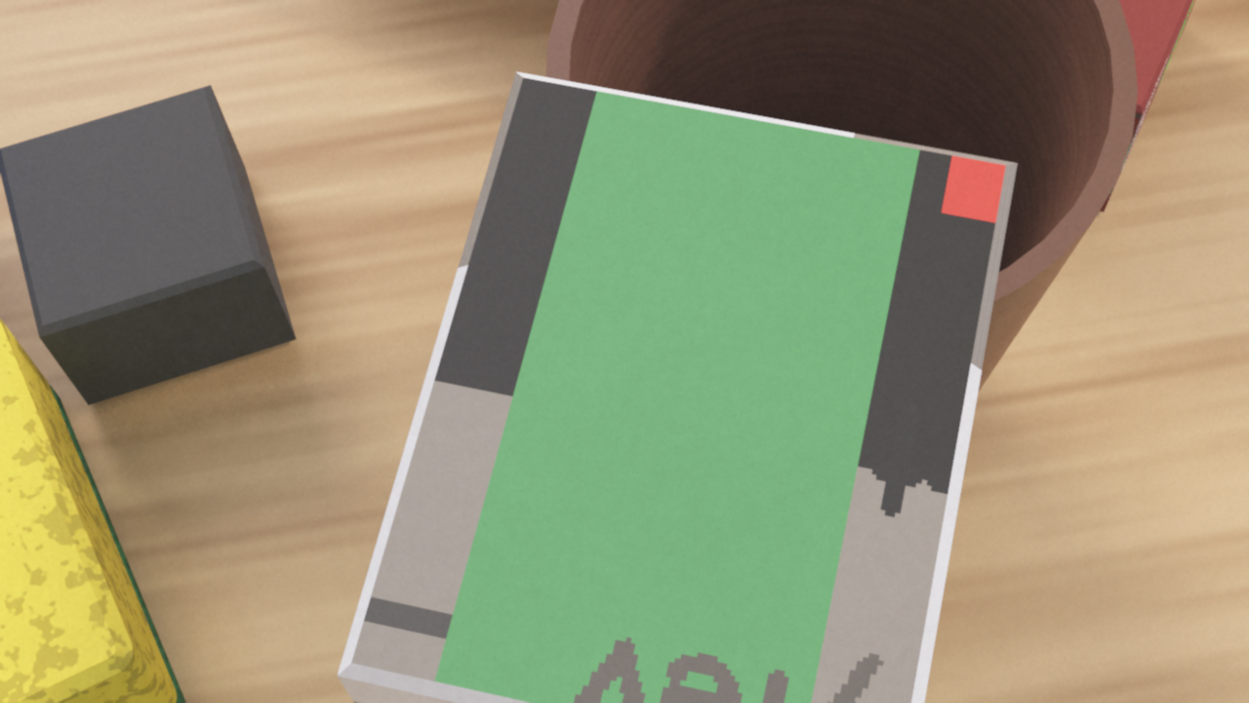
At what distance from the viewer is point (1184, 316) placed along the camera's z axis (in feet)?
1.14

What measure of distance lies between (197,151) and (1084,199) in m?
0.16

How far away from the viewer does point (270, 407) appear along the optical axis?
0.35 metres

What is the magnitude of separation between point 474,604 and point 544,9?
0.878 feet

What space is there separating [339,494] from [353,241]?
0.160 feet

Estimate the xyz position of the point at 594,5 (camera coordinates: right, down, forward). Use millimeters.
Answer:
(-4, -46, 260)

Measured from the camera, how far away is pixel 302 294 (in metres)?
0.35

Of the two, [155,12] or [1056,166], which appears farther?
[155,12]

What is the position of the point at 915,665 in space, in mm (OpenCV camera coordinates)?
(18, 19, 121)

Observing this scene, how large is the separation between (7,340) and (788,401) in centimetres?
21.5

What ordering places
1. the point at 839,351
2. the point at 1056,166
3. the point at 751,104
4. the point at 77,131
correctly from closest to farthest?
1. the point at 839,351
2. the point at 1056,166
3. the point at 751,104
4. the point at 77,131

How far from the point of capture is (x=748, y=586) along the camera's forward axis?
0.12 meters

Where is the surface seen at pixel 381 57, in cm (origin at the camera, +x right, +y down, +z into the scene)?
(-4.6, -5.6, 37.5)

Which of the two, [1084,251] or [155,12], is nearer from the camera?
[1084,251]

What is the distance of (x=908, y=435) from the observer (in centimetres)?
12.7

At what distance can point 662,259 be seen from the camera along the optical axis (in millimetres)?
133

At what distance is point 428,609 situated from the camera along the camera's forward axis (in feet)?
0.41

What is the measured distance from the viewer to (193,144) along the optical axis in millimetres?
332

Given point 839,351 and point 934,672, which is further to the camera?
point 934,672

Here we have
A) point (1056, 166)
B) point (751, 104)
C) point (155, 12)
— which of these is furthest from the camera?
point (155, 12)

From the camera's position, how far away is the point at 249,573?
0.33m

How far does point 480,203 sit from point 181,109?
212mm

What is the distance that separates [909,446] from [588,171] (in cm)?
2.9
